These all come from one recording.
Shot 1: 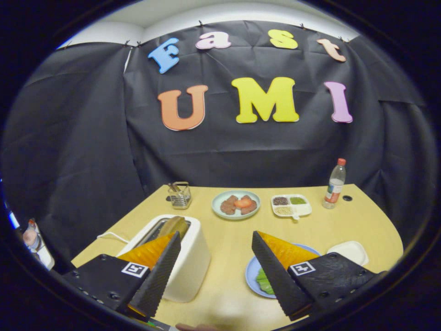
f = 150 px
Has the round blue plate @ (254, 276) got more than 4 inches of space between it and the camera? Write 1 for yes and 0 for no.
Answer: 1
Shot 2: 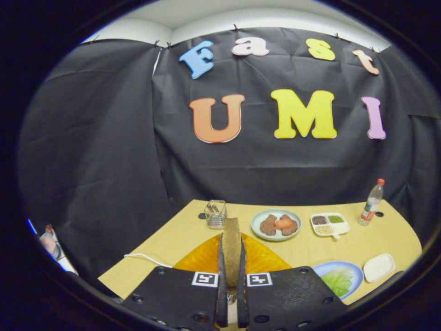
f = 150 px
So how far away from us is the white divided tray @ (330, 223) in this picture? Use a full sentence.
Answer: The distance between the lens and the white divided tray @ (330, 223) is 16.8 inches.
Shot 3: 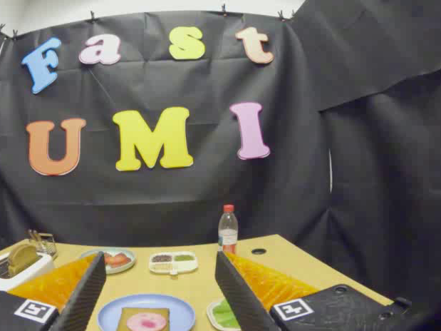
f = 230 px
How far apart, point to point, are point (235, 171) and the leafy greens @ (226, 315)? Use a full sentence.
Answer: The 3D distance between point (235, 171) and the leafy greens @ (226, 315) comes to 29.5 inches.
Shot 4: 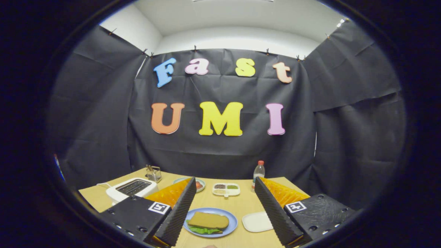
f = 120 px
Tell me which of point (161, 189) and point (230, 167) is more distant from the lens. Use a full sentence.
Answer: Looking at point (161, 189) and point (230, 167), the one further back is point (230, 167).
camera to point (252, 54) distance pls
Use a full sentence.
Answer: The camera sees point (252, 54) at a depth of 41.0 inches.
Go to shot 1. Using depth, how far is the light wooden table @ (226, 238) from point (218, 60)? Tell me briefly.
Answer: Straight-line distance, the light wooden table @ (226, 238) to point (218, 60): 40.8 inches.
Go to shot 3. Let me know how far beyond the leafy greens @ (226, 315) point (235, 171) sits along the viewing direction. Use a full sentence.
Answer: Along the optical axis, point (235, 171) is offset behind the leafy greens @ (226, 315) by 26.0 inches.
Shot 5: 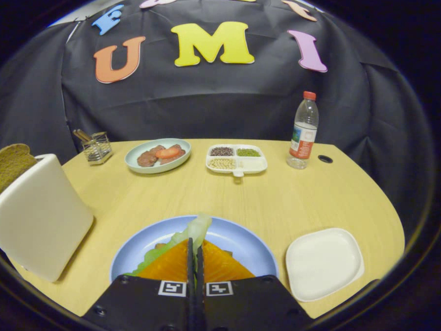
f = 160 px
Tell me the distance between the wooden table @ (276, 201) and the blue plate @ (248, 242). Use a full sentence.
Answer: Going straight from the wooden table @ (276, 201) to the blue plate @ (248, 242) covers 5.5 inches.
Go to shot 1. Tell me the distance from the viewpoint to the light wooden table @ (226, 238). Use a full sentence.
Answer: The camera's distance to the light wooden table @ (226, 238) comes out to 16.5 inches.
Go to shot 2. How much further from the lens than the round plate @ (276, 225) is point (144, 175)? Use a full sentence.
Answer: Depth-wise, point (144, 175) exceeds the round plate @ (276, 225) by 11.2 inches.
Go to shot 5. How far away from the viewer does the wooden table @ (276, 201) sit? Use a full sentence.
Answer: The wooden table @ (276, 201) appears at a camera distance of 11.7 inches.
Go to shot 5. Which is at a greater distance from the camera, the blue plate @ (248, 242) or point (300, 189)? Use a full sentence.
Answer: As for the blue plate @ (248, 242) and point (300, 189), the farther away is point (300, 189).
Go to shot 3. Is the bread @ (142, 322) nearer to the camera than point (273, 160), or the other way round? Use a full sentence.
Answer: Weighing point (273, 160) against the bread @ (142, 322) for camera distance, the nearer is the bread @ (142, 322).
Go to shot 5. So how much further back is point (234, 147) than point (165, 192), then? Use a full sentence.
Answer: The depth gap between point (165, 192) and the farther point (234, 147) is 7.3 inches.
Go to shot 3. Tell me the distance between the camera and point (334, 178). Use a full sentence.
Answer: Point (334, 178) appears at a camera distance of 41.3 inches.
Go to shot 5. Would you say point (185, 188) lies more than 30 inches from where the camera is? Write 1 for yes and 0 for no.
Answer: 0
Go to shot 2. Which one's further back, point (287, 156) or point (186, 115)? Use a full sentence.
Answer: Of point (287, 156) and point (186, 115), the one with the larger depth is point (186, 115).
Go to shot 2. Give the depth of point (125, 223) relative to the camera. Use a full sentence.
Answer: The distance between the lens and point (125, 223) is 25.3 inches.
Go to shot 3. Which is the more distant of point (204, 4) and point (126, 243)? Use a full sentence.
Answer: Of point (204, 4) and point (126, 243), the one farther from the camera is point (204, 4).
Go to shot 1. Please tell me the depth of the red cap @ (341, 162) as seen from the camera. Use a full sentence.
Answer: The depth of the red cap @ (341, 162) is 16.1 inches.
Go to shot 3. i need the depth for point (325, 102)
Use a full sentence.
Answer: The image puts point (325, 102) at a depth of 40.9 inches.
